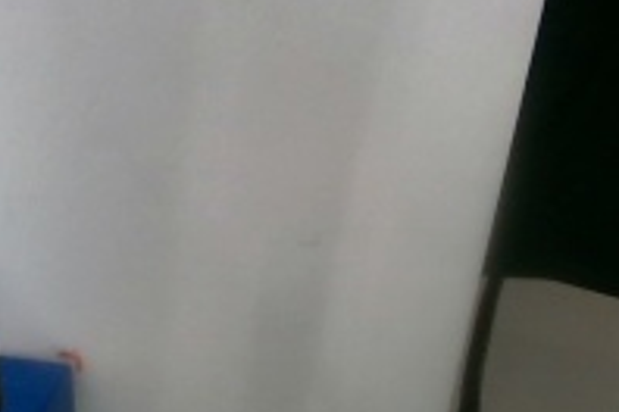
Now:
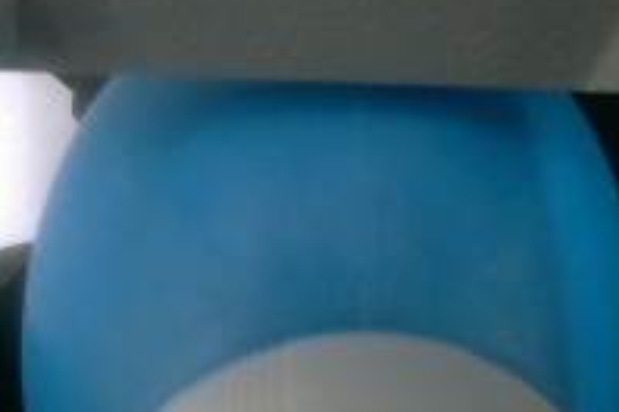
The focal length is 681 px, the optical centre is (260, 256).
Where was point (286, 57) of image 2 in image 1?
out of view
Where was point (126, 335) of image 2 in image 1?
out of view
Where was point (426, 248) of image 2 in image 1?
out of view
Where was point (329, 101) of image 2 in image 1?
out of view
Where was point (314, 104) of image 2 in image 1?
out of view
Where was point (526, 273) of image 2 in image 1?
out of view
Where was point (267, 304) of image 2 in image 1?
out of view
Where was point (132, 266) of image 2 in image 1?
out of view
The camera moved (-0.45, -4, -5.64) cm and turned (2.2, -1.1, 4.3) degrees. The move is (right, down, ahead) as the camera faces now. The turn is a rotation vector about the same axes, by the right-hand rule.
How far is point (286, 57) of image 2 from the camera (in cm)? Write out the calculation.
Same point in image 1: out of view, so can't triangulate
Estimated depth ≈ 5.8 cm
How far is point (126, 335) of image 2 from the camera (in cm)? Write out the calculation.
Same point in image 1: out of view, so can't triangulate
Estimated depth ≈ 7.1 cm
